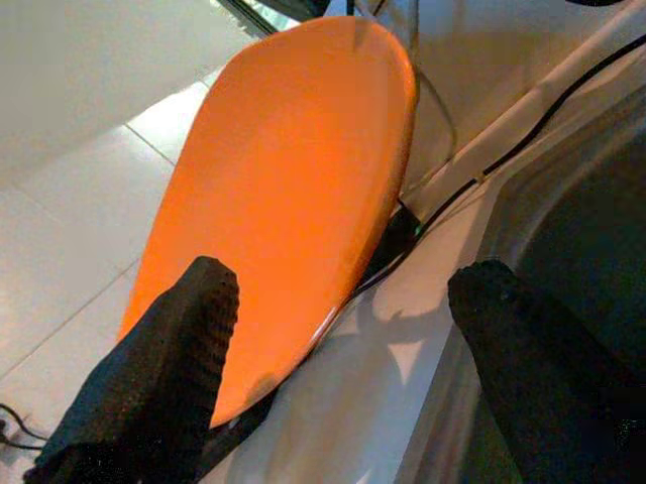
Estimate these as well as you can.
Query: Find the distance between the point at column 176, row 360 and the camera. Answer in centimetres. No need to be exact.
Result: around 7 centimetres
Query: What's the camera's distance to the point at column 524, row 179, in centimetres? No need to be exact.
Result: around 34 centimetres
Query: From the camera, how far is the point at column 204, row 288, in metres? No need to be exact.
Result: around 0.09 metres
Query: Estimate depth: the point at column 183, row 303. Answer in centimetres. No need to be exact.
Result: around 8 centimetres
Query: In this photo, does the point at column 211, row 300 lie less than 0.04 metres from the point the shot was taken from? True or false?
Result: false
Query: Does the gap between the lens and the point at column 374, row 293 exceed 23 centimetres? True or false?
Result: true
